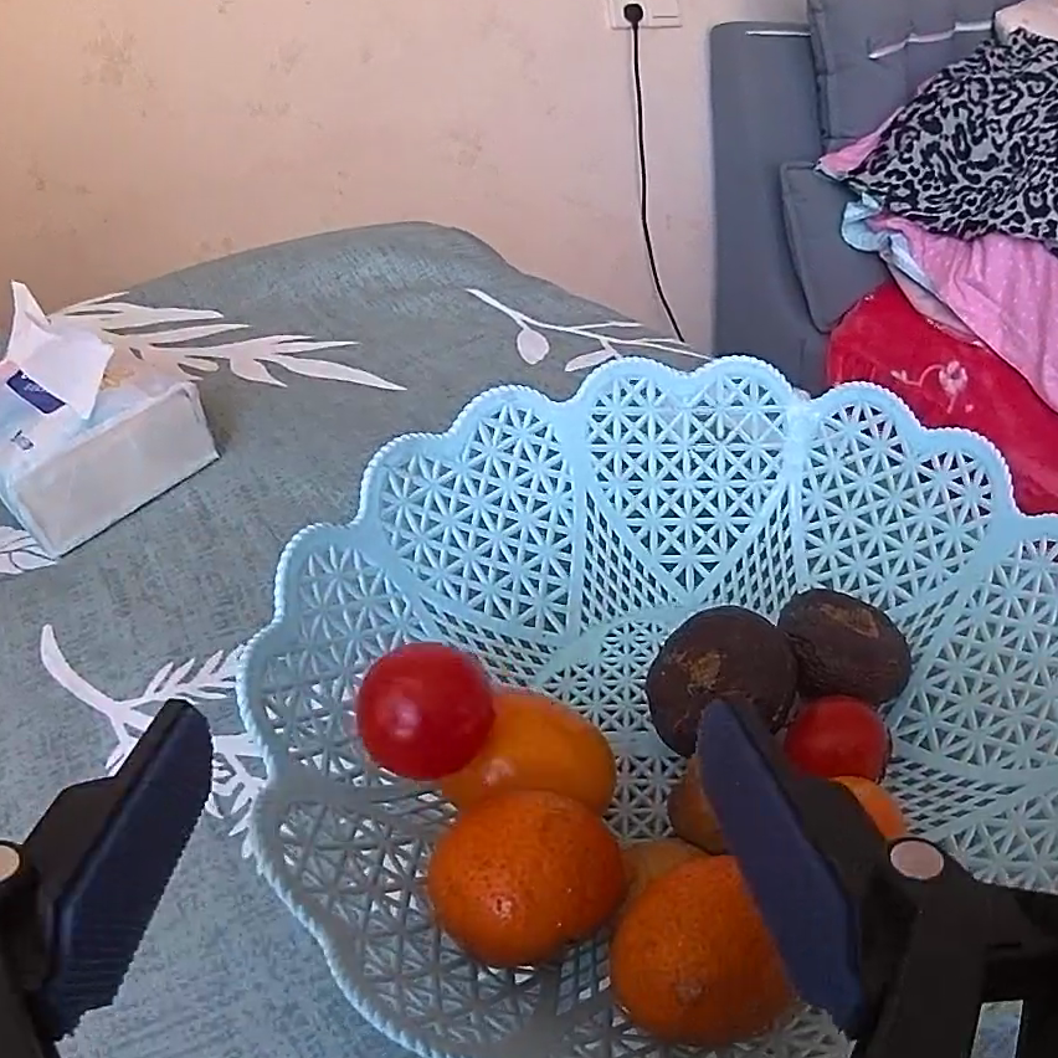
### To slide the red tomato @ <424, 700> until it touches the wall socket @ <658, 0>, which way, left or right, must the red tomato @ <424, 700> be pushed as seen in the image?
Right

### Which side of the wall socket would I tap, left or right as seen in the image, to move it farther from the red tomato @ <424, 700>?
Left

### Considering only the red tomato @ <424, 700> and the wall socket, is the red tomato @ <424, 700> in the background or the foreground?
The foreground

